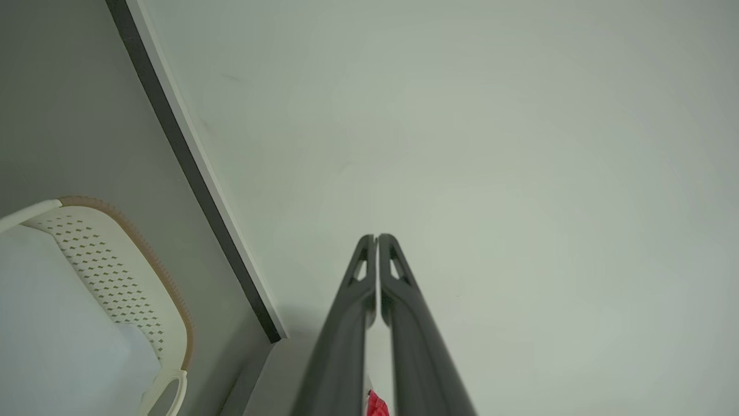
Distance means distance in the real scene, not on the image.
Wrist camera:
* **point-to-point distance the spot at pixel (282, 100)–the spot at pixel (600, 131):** 63.4 cm
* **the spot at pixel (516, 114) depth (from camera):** 54.2 cm
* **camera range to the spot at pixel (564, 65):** 49.5 cm
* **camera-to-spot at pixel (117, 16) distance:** 49.6 cm
